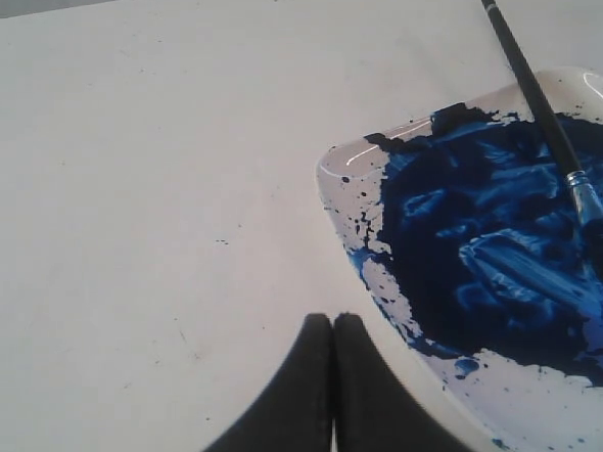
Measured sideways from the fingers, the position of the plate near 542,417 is 84 mm to the right.
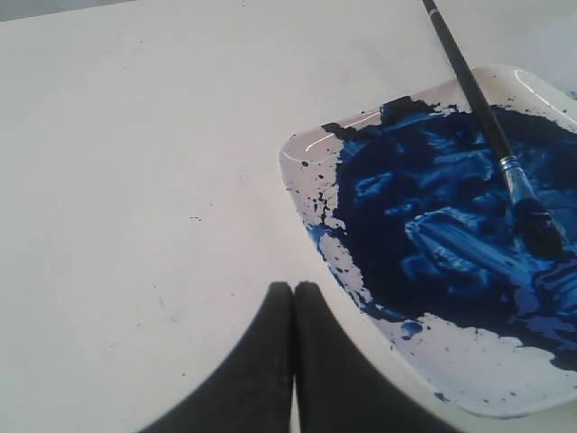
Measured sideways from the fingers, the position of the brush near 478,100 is 138 mm to the right.
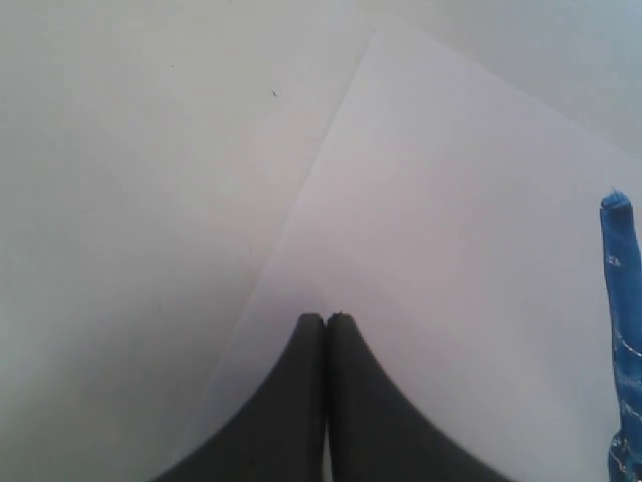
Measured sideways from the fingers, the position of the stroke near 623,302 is 104 mm to the right.
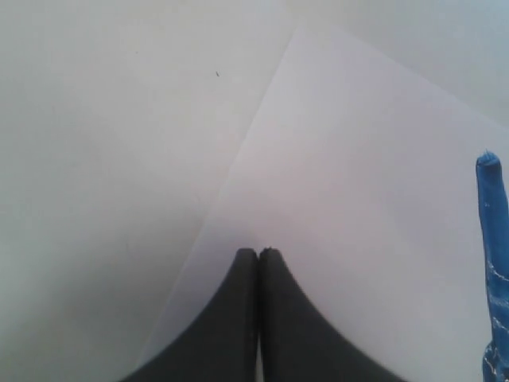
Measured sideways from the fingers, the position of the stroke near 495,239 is 106 mm to the right.
